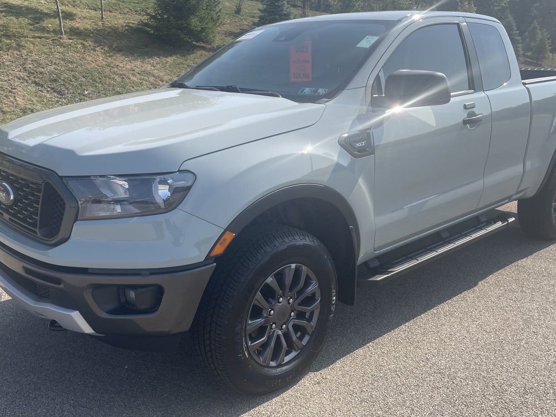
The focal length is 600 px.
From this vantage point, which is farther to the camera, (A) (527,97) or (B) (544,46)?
(B) (544,46)

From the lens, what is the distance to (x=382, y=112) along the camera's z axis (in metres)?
3.36

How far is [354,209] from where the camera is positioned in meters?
3.19

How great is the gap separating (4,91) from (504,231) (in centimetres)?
1356

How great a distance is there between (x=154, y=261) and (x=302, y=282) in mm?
856

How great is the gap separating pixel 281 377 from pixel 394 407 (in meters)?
0.57

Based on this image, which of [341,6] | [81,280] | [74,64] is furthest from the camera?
[341,6]

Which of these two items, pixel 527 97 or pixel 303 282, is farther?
pixel 527 97

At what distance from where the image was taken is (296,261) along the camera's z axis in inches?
116

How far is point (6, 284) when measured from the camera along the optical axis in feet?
9.67

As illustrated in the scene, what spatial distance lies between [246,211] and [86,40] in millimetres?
19772

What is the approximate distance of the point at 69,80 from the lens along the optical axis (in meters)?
17.2

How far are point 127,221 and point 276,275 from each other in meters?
0.80

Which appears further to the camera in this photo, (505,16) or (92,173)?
(505,16)

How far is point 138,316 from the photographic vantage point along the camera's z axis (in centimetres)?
255

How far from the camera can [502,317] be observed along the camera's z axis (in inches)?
154

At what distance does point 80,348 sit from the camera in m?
3.51

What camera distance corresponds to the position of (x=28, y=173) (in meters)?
2.73

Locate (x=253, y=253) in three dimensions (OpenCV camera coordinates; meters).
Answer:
(-0.11, 0.21, 2.75)

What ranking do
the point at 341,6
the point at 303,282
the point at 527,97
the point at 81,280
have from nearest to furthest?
the point at 81,280 < the point at 303,282 < the point at 527,97 < the point at 341,6

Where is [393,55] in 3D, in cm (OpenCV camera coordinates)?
(70, -92, 357)

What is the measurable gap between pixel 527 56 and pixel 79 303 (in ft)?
179

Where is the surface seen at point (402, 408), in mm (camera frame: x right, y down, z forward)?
(609, 976, 2934)
